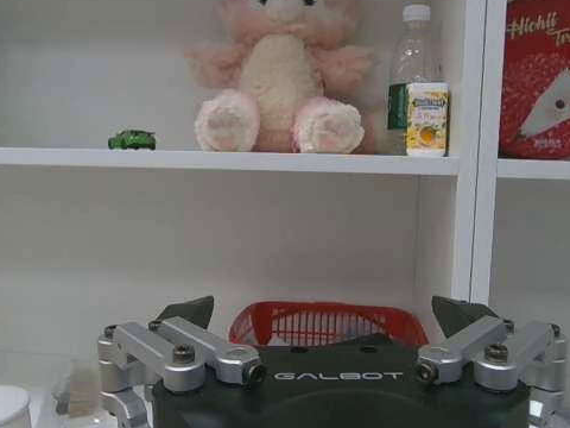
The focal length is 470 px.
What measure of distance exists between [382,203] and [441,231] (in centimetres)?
17.6

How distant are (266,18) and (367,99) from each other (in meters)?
0.18

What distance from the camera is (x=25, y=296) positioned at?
31.50 inches

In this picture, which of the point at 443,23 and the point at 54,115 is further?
the point at 54,115

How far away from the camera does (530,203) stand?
68.3 centimetres

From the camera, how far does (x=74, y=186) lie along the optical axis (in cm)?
76.4

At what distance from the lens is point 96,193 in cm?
76.1

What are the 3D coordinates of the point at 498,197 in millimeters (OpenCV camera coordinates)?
(319, -24, 688)

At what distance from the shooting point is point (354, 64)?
58.4 cm

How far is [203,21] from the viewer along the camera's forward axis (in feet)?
2.31

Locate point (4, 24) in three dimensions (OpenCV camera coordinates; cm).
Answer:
(-44.9, -30.3, 74.6)

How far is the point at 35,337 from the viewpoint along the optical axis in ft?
2.65

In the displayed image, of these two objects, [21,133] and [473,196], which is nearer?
[473,196]

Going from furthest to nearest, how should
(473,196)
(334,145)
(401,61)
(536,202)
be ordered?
(536,202), (401,61), (334,145), (473,196)

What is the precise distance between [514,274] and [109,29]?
2.391 ft

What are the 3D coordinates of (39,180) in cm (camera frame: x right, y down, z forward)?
(-39.9, -5.5, 77.0)

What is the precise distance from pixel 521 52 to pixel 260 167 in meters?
0.38

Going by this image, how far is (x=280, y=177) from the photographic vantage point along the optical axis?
721 mm

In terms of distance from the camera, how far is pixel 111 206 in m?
0.76

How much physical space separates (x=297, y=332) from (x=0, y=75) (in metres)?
0.63

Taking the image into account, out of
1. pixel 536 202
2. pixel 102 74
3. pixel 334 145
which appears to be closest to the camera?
pixel 334 145

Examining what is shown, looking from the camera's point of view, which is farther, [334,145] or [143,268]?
[143,268]

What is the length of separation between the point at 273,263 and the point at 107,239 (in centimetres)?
27.4
